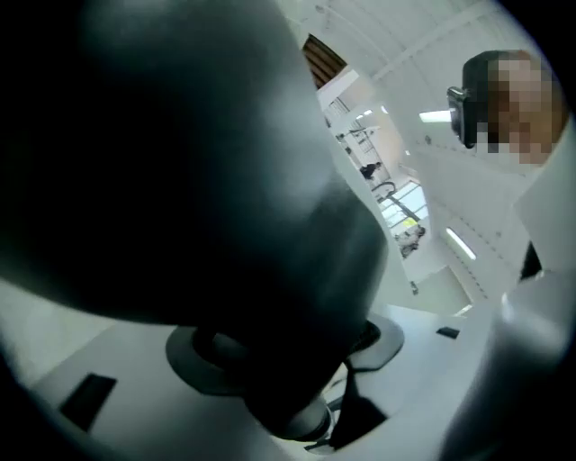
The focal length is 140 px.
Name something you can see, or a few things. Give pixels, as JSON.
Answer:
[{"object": "person", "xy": [540, 207]}]

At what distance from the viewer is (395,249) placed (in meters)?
0.453

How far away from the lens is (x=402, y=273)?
524mm
